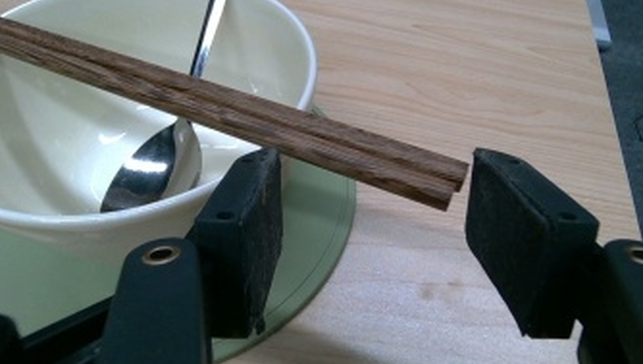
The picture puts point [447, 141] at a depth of 21.1cm.
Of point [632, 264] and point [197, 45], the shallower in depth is point [632, 264].
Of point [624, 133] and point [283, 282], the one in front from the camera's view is point [283, 282].
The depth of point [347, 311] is 15.9cm.
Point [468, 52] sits 25.8cm from the camera.
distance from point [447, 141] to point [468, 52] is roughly 8.2cm
